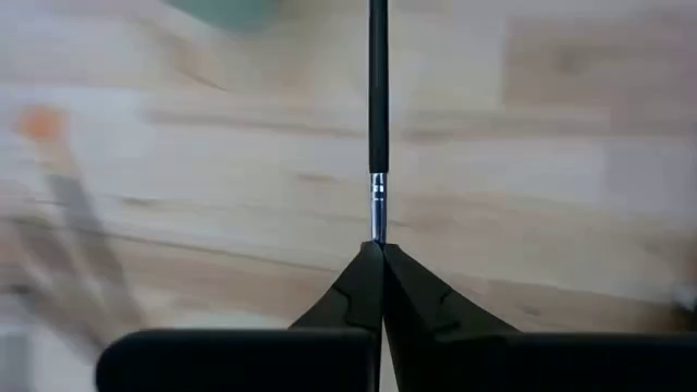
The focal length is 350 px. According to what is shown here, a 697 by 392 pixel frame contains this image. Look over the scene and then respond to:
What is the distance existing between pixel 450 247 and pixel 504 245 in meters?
0.03

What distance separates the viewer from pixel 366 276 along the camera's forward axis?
8.1 centimetres

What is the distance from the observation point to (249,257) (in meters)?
0.21

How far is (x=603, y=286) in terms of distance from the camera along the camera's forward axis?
171 millimetres

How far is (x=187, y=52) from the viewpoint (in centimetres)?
21.4

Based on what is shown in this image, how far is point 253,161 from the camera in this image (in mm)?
208

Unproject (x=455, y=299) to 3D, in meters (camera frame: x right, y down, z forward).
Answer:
(0.021, 0.020, 0.069)

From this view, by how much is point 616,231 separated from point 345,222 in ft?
0.44

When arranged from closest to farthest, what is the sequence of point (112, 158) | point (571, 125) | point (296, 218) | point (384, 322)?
1. point (384, 322)
2. point (571, 125)
3. point (296, 218)
4. point (112, 158)

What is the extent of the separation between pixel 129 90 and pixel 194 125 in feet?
0.17

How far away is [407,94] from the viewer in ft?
0.61

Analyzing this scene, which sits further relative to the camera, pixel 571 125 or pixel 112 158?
pixel 112 158

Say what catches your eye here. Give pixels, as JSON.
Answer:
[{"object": "thin dark paintbrush", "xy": [377, 98]}]

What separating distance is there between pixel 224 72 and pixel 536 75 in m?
0.17

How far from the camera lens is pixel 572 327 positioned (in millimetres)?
175

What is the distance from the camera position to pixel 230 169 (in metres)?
0.21

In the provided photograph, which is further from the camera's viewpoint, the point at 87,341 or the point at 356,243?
the point at 87,341

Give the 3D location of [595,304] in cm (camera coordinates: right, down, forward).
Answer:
(12.0, 5.2, 17.2)
